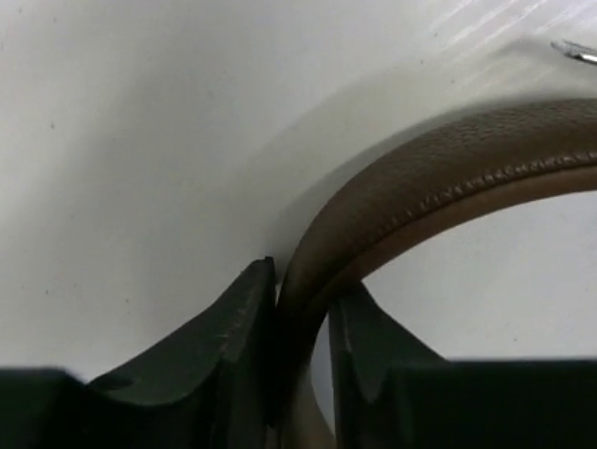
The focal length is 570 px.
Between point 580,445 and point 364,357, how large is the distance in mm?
55

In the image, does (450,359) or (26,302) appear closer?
(450,359)

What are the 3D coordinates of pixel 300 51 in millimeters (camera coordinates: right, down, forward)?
(1, -38, 124)

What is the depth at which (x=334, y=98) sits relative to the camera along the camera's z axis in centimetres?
12.8

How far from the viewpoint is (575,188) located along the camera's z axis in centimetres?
10.6

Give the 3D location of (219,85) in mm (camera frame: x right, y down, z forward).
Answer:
(-18, -31, 129)

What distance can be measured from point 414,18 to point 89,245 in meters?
0.098

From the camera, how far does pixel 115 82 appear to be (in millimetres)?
130

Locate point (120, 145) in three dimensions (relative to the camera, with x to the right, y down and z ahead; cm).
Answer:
(-4.2, -1.9, 13.7)

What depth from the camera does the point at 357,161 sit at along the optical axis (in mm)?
135

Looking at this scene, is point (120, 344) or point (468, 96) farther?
point (120, 344)

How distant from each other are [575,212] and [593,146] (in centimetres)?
3.9

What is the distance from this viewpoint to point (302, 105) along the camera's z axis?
5.10 inches

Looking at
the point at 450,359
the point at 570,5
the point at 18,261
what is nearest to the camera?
the point at 450,359

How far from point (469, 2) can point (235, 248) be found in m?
0.081

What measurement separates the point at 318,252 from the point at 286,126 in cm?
3.1

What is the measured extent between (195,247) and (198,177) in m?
0.020

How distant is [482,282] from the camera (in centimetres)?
14.8

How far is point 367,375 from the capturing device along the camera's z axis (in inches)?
2.92

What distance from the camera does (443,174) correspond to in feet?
0.359

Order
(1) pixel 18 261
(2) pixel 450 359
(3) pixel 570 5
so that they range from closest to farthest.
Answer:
(2) pixel 450 359, (3) pixel 570 5, (1) pixel 18 261

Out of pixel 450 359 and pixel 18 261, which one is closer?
pixel 450 359

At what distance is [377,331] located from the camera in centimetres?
9.6
